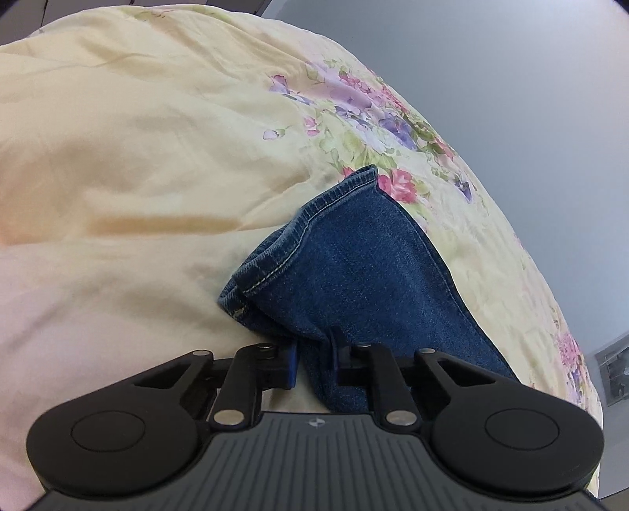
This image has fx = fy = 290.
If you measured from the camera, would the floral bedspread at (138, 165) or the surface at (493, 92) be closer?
floral bedspread at (138, 165)

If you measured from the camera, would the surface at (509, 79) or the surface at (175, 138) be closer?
surface at (175, 138)

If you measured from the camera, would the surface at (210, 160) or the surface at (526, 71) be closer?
surface at (210, 160)

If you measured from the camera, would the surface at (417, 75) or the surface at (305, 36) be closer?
surface at (305, 36)

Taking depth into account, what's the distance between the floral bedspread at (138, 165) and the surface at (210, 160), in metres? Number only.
0.048

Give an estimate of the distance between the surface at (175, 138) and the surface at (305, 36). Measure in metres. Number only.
0.421

